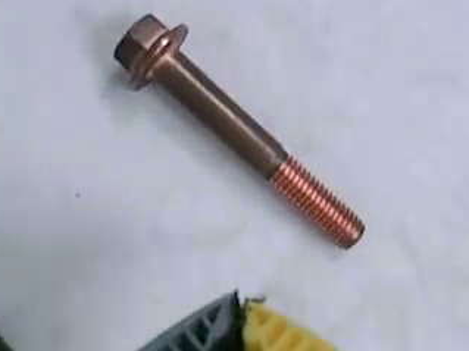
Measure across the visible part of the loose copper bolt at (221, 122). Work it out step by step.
Physical size ≈ 7.1 cm
Edges: (132, 24), (324, 236)
Apparent size = √((324 − 132)² + (236 − 24)²) = 286 px
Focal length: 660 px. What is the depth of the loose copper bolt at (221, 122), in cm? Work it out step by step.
Depth = focal length × physical size ÷ apparent size = 660 × 7.1 ÷ 286 = 16.4 cm
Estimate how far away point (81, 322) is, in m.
0.17
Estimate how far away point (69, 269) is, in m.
0.17
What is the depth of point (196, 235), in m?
0.17
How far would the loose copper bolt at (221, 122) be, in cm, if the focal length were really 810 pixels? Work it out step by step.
Depth = focal length × physical size ÷ apparent size = 810 × 7.1 ÷ 286 = 20.1 cm
